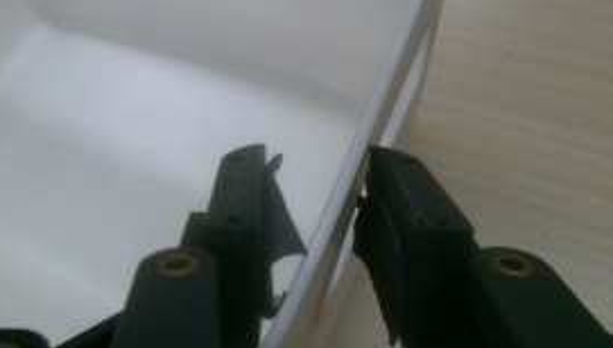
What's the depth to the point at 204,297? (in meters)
0.063 m.

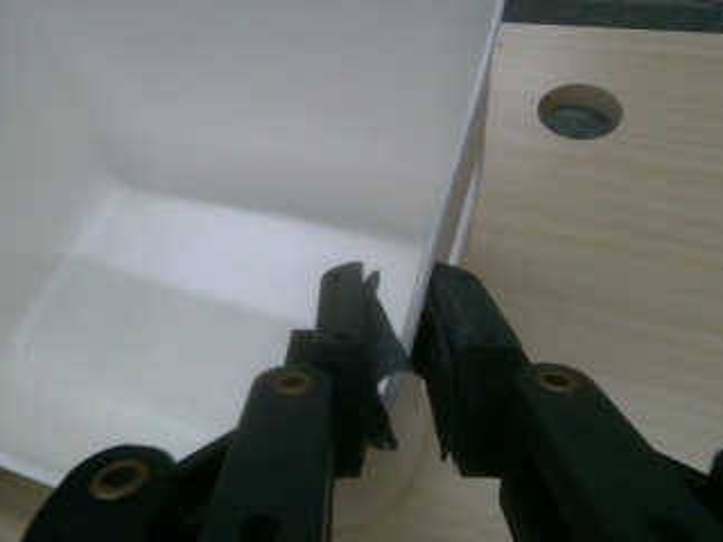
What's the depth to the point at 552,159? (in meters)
0.292 m.

